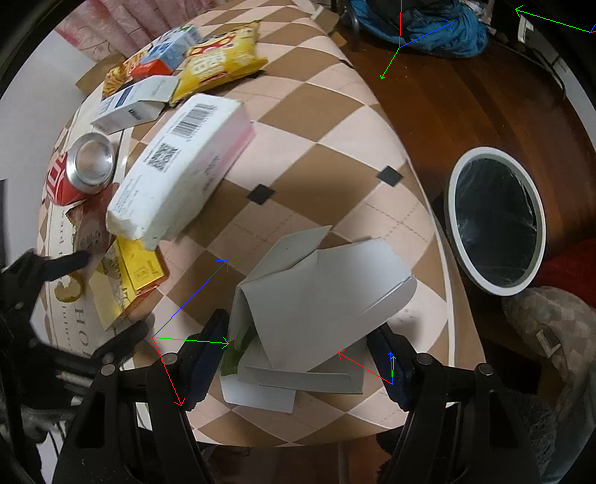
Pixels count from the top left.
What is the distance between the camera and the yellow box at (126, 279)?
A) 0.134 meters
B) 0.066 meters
A
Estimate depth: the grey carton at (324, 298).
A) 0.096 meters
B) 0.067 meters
A
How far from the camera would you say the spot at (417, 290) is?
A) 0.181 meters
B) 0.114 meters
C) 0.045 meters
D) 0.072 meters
B
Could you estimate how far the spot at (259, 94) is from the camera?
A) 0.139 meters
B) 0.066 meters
A
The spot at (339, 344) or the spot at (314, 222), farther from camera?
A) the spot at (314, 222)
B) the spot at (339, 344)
A
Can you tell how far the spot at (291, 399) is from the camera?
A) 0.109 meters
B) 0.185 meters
A
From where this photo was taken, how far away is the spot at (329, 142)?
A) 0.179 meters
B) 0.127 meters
B
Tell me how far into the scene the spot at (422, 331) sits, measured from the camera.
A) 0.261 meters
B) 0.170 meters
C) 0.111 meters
C
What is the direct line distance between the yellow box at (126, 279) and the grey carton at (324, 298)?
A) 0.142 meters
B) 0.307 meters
A
